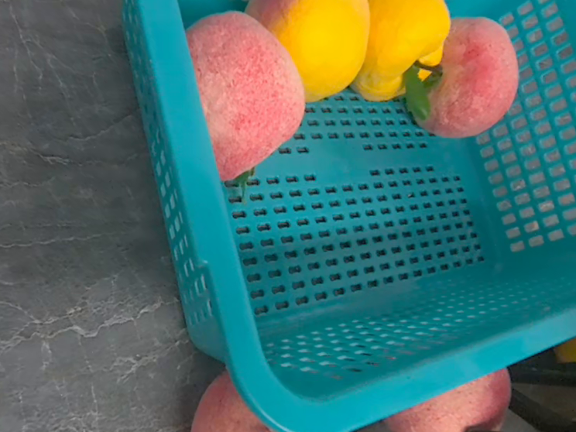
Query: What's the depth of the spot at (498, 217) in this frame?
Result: 439 millimeters
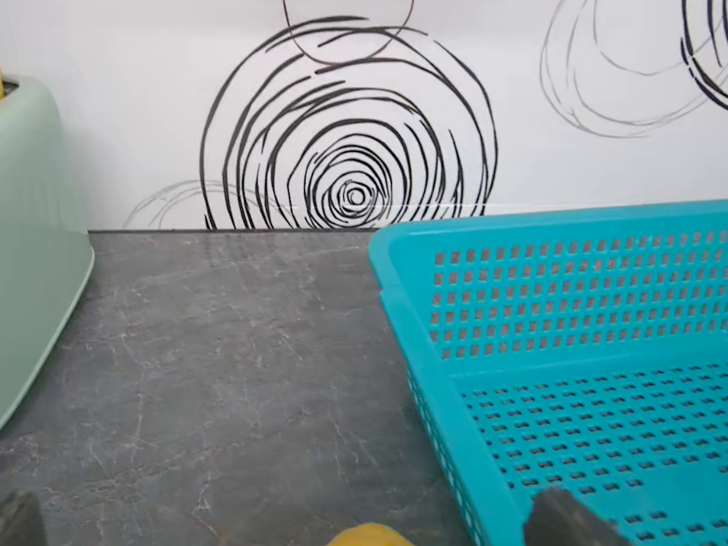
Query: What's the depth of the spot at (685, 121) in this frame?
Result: 583 millimeters
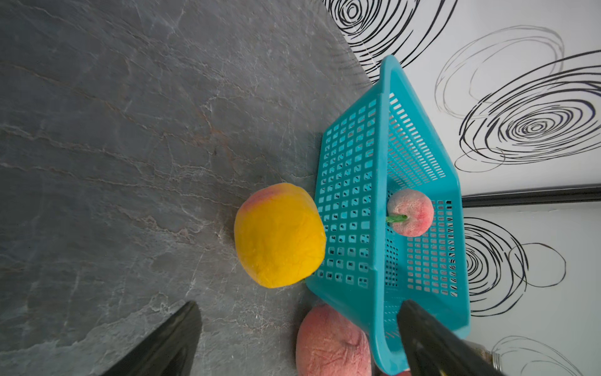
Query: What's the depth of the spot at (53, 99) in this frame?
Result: 118 millimeters
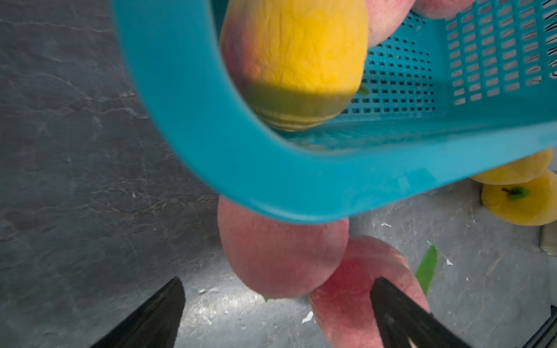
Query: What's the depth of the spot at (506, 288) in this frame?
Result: 325 millimeters
